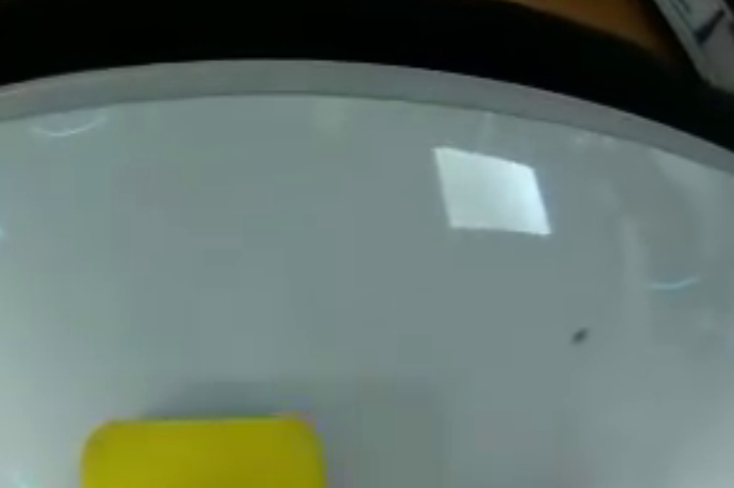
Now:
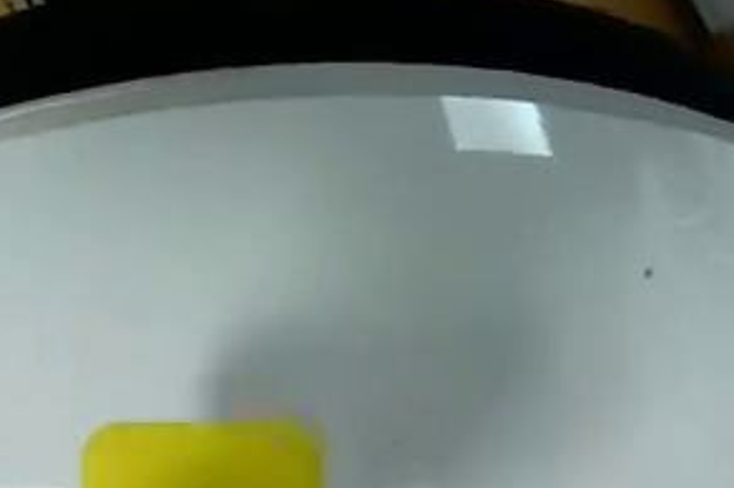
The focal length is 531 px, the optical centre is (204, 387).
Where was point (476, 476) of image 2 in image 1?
out of view
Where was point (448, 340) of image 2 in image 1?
hidden
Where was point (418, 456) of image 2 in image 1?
out of view
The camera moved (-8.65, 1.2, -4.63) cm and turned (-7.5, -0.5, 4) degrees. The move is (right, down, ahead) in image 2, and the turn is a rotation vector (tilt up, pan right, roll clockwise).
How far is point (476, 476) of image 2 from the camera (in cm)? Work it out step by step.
Match in image 1: out of view, so can't triangulate
Estimated depth ~ 17.8 cm
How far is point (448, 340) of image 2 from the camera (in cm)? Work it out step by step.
Match in image 1: hidden, so can't triangulate
Estimated depth ~ 17.9 cm
